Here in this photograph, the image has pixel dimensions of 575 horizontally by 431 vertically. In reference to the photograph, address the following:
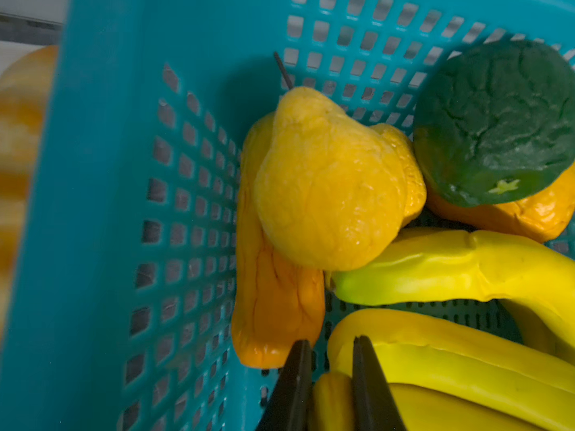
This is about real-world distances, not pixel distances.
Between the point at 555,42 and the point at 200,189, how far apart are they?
0.156 m

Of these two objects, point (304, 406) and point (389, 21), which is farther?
point (389, 21)

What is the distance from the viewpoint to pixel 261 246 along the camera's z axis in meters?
0.119

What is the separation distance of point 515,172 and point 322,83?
0.092 meters

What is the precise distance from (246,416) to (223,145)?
0.430 feet

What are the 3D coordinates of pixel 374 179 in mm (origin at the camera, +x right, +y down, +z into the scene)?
(27, -11, 80)

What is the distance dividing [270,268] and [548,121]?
0.120m

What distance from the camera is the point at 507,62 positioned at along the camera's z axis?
0.283 ft

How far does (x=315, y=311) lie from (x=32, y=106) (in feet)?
0.459

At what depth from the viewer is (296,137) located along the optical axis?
0.279ft

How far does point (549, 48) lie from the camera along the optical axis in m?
0.086

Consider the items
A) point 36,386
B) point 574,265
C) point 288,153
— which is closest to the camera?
point 36,386

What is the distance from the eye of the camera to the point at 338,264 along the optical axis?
3.51 inches

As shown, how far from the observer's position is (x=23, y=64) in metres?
0.131

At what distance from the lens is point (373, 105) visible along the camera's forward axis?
139mm

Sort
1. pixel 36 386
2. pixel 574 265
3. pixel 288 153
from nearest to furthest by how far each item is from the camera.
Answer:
pixel 36 386, pixel 288 153, pixel 574 265

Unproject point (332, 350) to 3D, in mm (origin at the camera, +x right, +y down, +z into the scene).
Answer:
(15, 39, 85)

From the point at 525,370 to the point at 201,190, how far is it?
0.151 m

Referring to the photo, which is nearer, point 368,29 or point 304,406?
point 304,406

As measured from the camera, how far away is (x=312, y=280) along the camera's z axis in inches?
4.75

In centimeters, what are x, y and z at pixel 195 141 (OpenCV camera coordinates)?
(-3.2, -2.5, 10.3)

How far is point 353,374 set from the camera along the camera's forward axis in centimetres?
7.0
